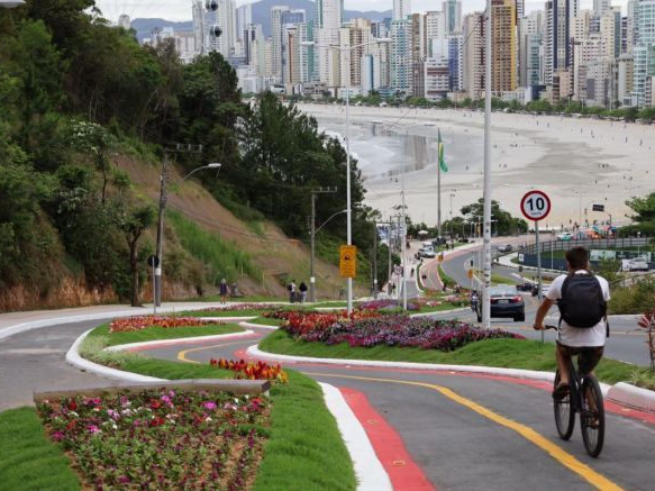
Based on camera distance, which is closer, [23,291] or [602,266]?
[23,291]

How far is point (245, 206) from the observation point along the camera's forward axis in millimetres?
77672

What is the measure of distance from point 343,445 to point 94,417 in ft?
7.95

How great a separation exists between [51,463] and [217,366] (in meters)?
7.51

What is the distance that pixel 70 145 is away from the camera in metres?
51.3

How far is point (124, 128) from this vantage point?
70747 mm

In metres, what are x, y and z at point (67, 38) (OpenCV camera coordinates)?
(-14.21, -11.32, 65.02)

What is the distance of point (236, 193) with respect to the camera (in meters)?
78.7

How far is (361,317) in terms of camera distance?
3136cm

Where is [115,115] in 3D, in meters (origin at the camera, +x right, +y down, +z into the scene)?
(-12.53, -7.69, 70.12)

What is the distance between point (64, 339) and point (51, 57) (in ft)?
97.3

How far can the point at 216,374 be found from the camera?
15642 mm

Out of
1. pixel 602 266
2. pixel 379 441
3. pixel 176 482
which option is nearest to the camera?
pixel 176 482

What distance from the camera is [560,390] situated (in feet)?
34.4

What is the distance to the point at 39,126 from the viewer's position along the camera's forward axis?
49.6 meters

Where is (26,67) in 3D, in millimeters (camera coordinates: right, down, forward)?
(-13349, -7871, 52631)

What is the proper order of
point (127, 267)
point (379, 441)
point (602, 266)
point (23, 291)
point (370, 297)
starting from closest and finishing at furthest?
1. point (379, 441)
2. point (23, 291)
3. point (127, 267)
4. point (602, 266)
5. point (370, 297)

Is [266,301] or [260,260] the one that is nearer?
[266,301]

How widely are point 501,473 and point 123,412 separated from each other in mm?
3893

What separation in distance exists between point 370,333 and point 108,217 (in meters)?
26.1

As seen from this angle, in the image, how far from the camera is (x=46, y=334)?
32689 mm

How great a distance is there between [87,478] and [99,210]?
4158cm
